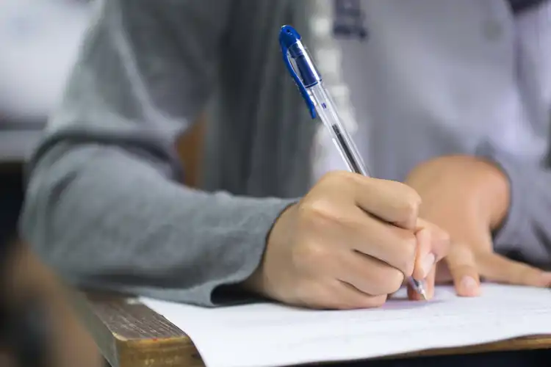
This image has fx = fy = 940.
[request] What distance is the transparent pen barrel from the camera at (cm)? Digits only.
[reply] 42.1
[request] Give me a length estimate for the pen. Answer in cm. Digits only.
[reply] 13.8
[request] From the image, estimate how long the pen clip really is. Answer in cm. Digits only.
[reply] 4.2
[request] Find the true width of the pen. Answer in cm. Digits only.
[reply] 1.2
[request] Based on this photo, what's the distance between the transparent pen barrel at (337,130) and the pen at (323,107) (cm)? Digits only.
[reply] 1.2
